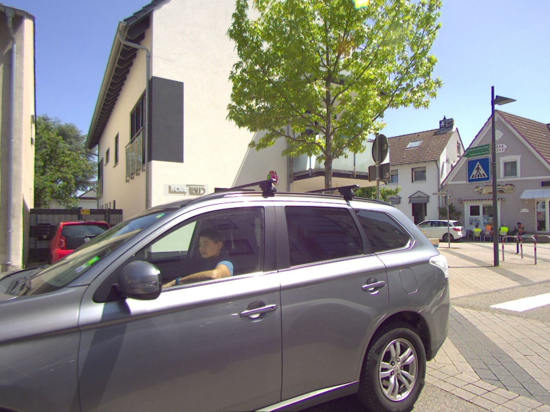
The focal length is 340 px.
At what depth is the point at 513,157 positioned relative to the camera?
25206 mm

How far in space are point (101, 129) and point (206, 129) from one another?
1364 centimetres

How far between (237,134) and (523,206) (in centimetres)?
2348

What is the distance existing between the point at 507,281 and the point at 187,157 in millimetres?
8817

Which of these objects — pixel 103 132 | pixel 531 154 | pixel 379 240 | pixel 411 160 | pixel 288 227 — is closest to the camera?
pixel 288 227

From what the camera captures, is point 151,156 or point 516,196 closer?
point 151,156

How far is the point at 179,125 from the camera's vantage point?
385 inches

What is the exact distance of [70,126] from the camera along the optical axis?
47156mm

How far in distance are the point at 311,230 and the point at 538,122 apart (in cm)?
3504

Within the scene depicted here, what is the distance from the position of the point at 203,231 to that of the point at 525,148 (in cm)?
2939

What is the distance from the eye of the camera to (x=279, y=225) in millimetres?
2604

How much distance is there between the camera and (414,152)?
30.1m

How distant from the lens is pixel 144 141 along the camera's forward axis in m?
9.42

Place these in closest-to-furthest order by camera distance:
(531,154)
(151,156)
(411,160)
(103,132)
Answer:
(151,156) → (103,132) → (531,154) → (411,160)

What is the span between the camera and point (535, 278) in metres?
8.63

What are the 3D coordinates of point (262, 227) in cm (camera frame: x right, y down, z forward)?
(-12, 19, 313)

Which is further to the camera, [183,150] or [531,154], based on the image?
[531,154]

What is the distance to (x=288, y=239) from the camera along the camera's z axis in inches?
103

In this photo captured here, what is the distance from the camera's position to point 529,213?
24.6 meters

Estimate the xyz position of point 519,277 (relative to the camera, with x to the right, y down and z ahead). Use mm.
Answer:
(6063, 1723, 8655)

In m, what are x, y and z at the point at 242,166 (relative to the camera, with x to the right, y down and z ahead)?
(-1.05, -1.23, 10.86)

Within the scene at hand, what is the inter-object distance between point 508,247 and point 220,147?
1413 cm

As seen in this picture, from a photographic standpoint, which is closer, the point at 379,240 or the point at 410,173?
the point at 379,240
